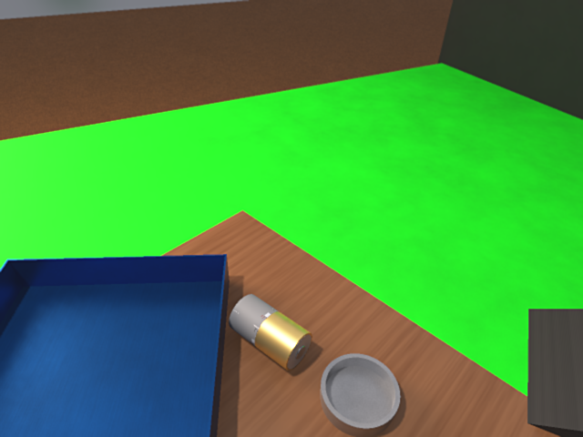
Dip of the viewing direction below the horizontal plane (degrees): 38 degrees
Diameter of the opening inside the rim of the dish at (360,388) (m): 0.050 m
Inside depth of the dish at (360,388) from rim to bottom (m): 0.011 m
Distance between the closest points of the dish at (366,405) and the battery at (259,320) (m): 0.022 m
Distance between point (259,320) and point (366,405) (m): 0.100 m
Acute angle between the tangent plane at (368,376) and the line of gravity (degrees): 90 degrees
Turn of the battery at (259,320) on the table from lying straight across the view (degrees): 39 degrees
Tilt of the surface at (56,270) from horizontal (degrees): 90 degrees
